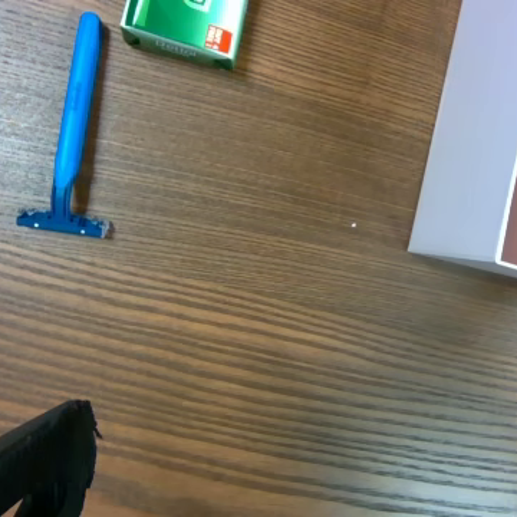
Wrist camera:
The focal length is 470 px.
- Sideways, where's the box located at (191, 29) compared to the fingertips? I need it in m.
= left: 0.064
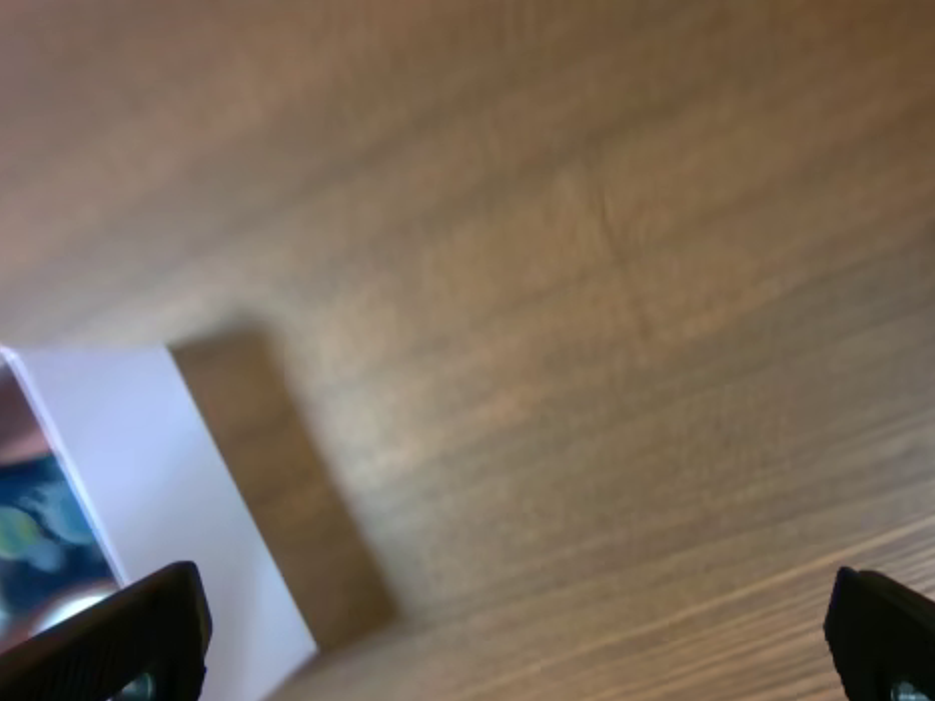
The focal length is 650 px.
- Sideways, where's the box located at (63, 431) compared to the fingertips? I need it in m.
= left: 0.202
